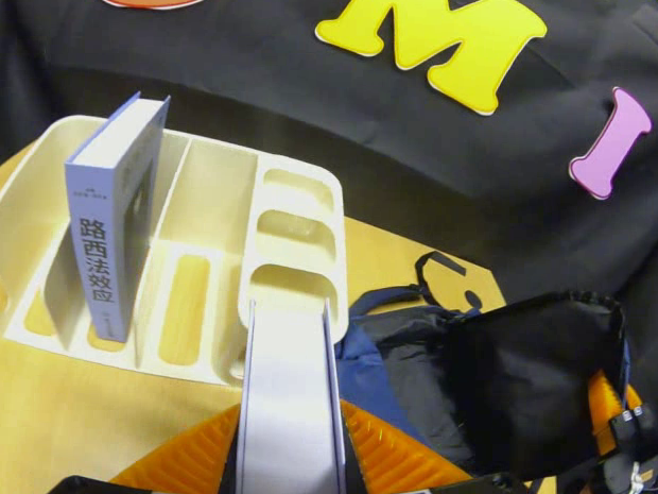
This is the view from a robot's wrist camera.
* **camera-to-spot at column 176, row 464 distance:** 7.8cm
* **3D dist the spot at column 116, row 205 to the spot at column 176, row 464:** 19.7cm
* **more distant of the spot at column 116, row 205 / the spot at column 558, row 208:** The spot at column 558, row 208
